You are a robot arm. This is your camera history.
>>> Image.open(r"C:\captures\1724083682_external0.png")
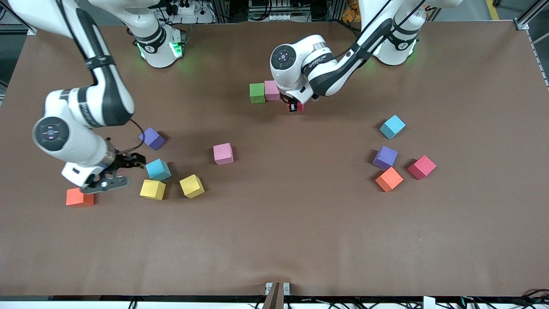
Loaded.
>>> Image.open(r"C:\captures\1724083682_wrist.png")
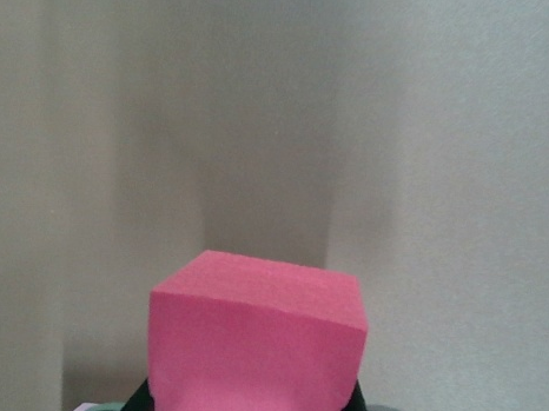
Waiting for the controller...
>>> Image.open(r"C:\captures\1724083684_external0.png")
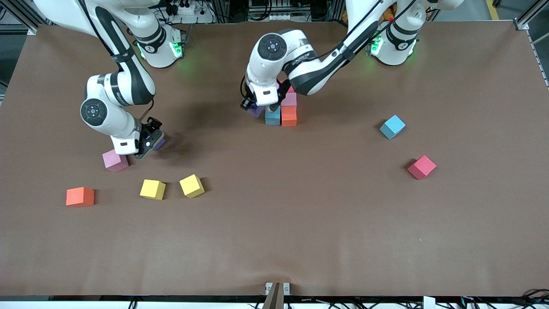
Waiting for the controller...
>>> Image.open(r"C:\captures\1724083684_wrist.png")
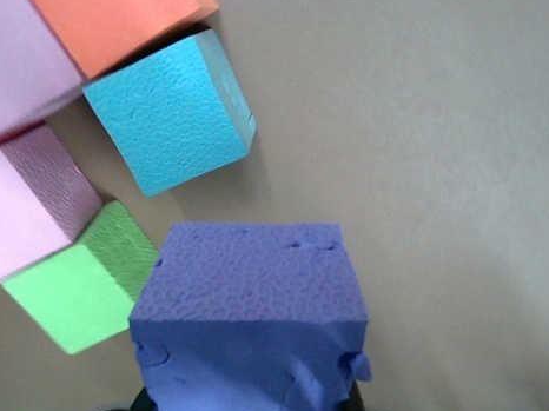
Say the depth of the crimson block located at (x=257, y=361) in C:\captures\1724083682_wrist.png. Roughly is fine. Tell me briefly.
Depth: 12 cm.
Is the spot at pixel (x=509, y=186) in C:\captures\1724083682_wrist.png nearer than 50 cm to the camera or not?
yes
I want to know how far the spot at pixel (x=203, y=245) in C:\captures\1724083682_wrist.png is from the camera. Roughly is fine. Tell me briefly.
25 cm from the camera.
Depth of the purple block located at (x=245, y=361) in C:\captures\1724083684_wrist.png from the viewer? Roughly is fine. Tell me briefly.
11 cm, roughly.
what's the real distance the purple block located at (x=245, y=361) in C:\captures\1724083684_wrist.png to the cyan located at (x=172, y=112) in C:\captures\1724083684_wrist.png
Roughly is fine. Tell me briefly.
13 cm
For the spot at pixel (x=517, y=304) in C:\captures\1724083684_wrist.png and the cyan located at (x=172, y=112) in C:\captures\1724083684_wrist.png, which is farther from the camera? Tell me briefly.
Looks like the spot at pixel (x=517, y=304) in C:\captures\1724083684_wrist.png.
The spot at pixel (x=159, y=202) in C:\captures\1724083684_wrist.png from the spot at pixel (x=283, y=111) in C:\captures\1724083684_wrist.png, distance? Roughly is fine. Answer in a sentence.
It comes to 10 cm.
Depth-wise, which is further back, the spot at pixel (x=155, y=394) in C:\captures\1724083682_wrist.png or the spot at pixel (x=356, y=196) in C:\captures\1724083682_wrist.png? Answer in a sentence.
The spot at pixel (x=356, y=196) in C:\captures\1724083682_wrist.png is the farther one.
